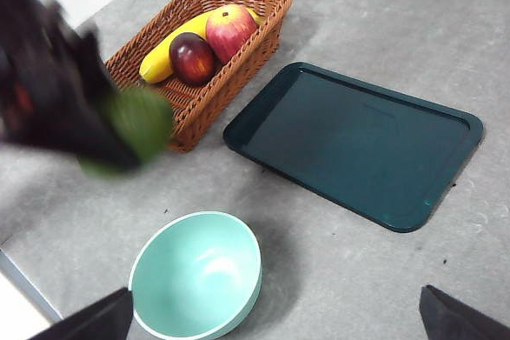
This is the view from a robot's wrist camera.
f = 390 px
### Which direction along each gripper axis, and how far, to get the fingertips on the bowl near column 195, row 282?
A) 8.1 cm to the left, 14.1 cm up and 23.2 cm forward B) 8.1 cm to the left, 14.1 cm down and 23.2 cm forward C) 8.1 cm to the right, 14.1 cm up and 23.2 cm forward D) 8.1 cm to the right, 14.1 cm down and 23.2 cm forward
B)

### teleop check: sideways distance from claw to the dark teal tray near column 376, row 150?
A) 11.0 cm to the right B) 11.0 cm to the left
A)

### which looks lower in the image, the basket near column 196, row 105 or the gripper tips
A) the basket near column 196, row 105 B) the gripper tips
B)

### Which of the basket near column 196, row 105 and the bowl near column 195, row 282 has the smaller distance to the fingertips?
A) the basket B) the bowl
B)

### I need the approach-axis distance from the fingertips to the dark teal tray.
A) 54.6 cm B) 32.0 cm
B)

